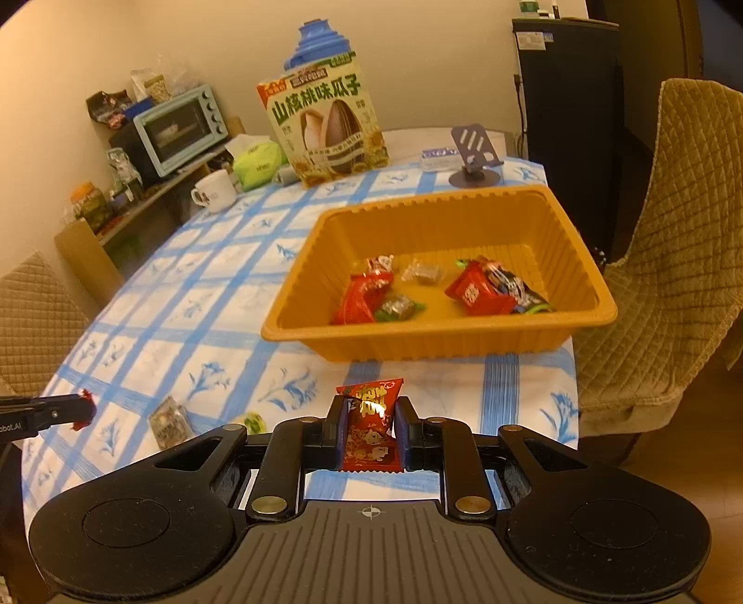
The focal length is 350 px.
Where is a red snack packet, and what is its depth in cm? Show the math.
Position in the image: (365, 294)
Opposite edges: (346, 291), (379, 306)
Size in the image = √((379 - 346)² + (306 - 291)²) = 36 px
True size ≈ 3.7 cm
Depth = focal length × true size / size in the image = 350 × 3.7 / 36 = 36.0 cm
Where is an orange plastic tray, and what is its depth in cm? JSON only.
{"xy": [519, 227], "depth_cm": 37.1}
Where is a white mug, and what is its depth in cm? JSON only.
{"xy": [215, 193], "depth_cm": 72.0}
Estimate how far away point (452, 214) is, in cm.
38.3
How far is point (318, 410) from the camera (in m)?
0.291
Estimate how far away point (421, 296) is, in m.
0.362
